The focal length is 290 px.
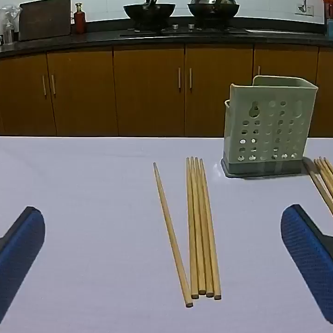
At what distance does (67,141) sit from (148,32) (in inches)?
47.16

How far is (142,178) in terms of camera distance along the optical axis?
43.7cm

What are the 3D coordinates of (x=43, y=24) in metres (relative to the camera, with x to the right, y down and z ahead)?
(-0.919, -1.018, 1.763)

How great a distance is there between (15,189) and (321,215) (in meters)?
0.45

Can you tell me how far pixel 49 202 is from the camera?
38.0 centimetres

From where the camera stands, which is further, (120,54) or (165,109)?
(165,109)

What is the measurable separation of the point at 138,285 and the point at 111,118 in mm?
1415

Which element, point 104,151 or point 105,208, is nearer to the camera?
point 105,208

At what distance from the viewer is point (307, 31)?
6.100ft

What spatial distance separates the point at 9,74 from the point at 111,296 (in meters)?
1.62

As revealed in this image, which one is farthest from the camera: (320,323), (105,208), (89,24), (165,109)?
(89,24)

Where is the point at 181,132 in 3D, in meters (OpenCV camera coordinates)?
(0.090, -0.200, 1.644)

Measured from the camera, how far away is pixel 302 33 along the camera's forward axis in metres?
1.81

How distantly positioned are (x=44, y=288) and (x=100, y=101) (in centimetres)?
140.5

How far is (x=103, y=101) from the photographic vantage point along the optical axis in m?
1.54

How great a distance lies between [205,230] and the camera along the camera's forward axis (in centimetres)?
32.9

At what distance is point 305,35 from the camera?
1.55 m

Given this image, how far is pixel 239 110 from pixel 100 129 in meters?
1.35

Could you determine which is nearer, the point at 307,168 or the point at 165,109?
the point at 307,168

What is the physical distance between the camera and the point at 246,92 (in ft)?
1.20

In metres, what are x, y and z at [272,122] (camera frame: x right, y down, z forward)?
(0.155, -0.060, 0.392)

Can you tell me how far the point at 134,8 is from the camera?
1470 millimetres

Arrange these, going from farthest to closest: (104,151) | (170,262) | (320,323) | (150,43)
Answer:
1. (150,43)
2. (104,151)
3. (170,262)
4. (320,323)
